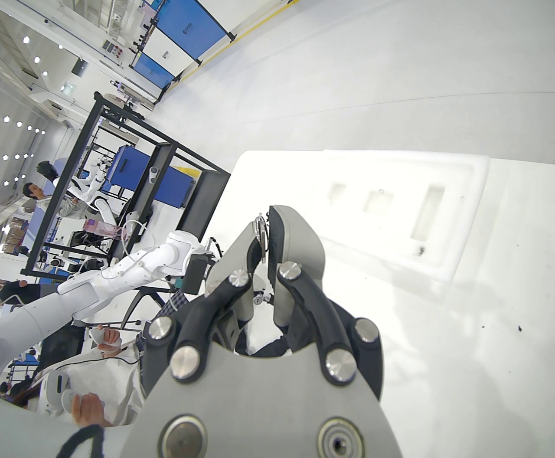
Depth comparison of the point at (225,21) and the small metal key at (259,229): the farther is the point at (225,21).
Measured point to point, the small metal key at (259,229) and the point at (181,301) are 88cm apart.
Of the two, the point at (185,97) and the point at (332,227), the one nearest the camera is the point at (332,227).
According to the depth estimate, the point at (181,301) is 85cm from the camera.
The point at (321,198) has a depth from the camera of 47cm.
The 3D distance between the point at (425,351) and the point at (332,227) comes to 25cm.
